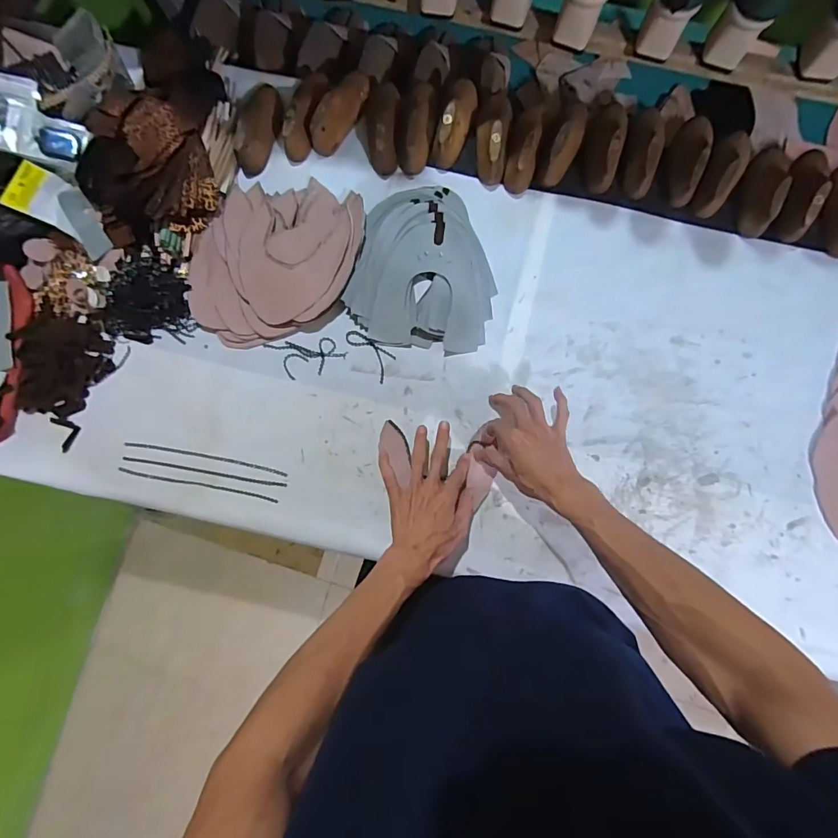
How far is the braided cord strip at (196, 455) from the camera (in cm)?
63.7
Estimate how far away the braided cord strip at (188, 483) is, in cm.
62.6
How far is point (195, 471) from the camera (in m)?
0.630
